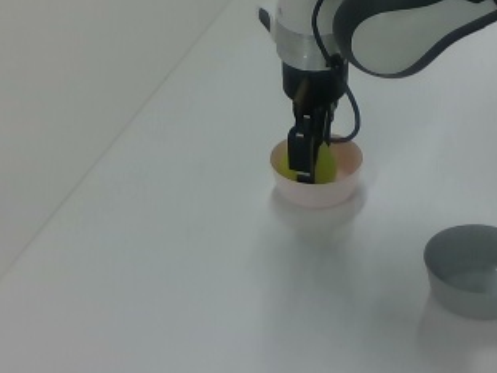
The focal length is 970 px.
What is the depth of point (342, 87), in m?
1.08
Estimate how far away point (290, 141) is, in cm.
109.0
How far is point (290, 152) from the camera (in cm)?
110.3
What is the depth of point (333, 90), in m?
1.08
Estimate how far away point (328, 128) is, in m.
1.20
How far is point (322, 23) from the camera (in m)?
1.00
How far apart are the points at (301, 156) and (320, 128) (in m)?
0.04
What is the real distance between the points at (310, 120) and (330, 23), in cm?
13.2
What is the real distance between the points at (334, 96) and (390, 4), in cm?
21.6
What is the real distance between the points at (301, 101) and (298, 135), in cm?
3.8
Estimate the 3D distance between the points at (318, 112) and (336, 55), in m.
0.10
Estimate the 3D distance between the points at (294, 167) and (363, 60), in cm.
23.5
